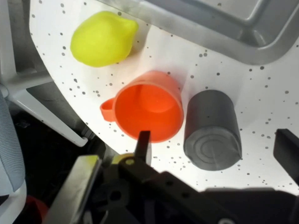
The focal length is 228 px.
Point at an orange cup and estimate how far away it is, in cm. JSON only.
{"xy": [149, 107], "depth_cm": 22.1}
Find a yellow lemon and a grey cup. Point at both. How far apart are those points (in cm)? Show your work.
Yellow lemon: pixel (102, 38), depth ~ 16.3 cm
Grey cup: pixel (211, 124), depth ~ 16.2 cm
Difference in the image plane ~ 9.9 cm
Depth difference = 16.3 - 16.2 = 0.1 cm
Total distance = sqrt(difference in the image plane**2 + depth difference**2) = sqrt(9.9**2 + 0.1**2) = 9.9 cm
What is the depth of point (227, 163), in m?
0.170
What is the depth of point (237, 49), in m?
0.184
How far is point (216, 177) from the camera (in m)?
0.261
